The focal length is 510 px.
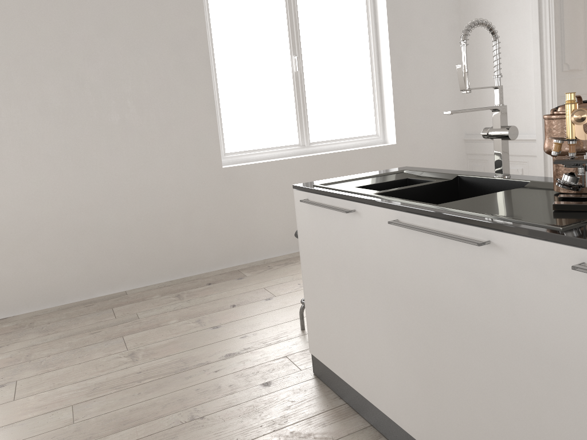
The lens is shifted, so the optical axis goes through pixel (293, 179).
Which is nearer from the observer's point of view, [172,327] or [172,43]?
[172,327]

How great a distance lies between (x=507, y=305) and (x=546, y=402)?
0.22 meters

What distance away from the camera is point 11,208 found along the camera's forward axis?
3497 millimetres

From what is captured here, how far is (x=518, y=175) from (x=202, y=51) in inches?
110

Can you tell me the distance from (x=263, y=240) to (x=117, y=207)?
1.23 metres

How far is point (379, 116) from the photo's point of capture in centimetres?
495

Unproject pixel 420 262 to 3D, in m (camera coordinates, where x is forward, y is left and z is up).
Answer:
(1.50, -0.38, -0.25)

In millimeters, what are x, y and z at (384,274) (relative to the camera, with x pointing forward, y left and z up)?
(1687, -302, -317)

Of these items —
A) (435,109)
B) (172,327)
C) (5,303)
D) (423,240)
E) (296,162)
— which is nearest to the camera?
(423,240)

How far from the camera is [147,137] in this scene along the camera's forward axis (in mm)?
3852

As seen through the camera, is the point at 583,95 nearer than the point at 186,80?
No

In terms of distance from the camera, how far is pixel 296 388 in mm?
2229

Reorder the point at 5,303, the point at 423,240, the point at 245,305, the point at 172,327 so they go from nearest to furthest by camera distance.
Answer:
1. the point at 423,240
2. the point at 172,327
3. the point at 245,305
4. the point at 5,303

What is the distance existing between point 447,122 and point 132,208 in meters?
3.16

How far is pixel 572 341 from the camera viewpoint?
1.08 meters

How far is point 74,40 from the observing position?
11.8 ft

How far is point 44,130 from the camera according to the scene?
11.6 feet

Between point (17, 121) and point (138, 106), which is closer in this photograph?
point (17, 121)

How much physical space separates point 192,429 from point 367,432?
68cm

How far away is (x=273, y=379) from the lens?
2.33m

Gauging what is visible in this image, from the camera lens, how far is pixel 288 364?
2.45 m

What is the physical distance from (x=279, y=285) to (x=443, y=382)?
220cm

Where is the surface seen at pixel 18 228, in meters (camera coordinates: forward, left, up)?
(3.52, 1.91, -0.34)
